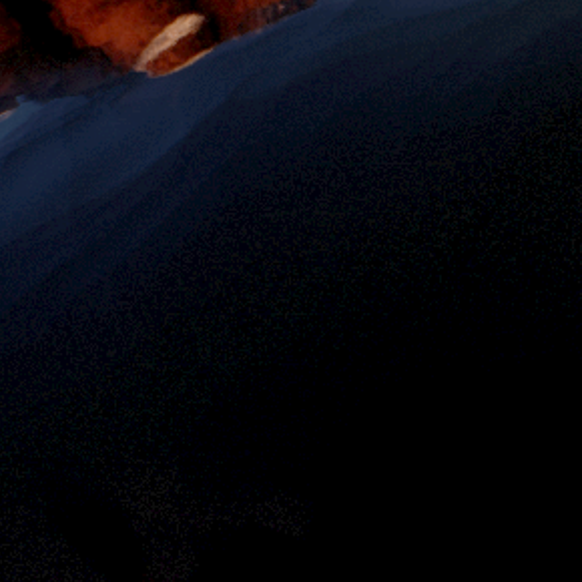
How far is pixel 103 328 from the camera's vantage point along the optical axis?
34.2ft

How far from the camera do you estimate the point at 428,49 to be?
11.5 meters

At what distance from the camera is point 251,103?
511 inches

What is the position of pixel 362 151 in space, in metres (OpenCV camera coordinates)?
(1.18, -2.34, 10.37)

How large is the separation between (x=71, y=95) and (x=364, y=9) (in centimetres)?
789

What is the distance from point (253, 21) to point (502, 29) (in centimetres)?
712

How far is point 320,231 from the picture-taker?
9583mm

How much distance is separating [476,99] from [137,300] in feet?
20.2

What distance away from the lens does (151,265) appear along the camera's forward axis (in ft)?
35.8

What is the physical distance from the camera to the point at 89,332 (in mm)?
10521

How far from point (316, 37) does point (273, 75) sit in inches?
56.6

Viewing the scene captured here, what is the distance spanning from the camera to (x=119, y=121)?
1501 centimetres

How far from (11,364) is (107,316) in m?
1.53

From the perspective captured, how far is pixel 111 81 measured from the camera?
659 inches

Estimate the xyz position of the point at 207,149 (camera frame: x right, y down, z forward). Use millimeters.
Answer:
(-1515, -2780, 12540)

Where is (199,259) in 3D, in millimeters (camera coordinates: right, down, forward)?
(-1316, -576, 10448)

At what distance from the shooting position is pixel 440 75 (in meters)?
10.8
